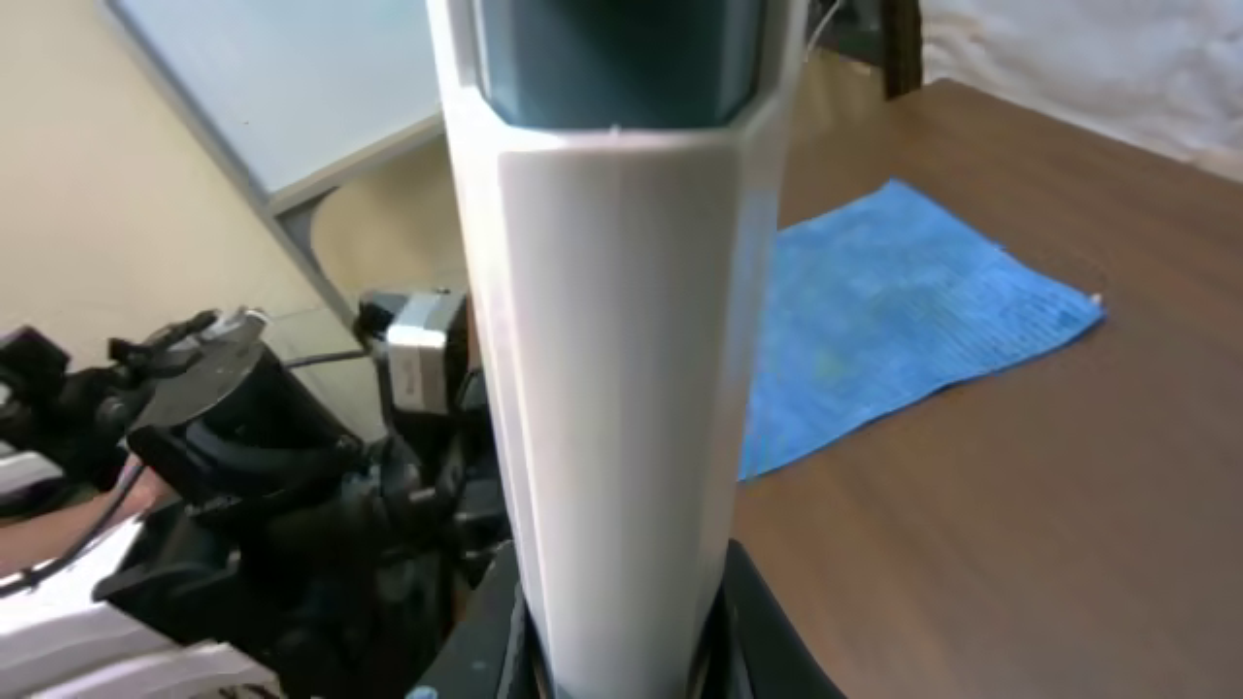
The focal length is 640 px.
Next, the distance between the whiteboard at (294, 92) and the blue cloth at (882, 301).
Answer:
Measured point to point, the whiteboard at (294, 92) and the blue cloth at (882, 301) are 117.5 cm apart.
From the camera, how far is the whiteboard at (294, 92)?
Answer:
The whiteboard at (294, 92) is at a depth of 122.5 cm.
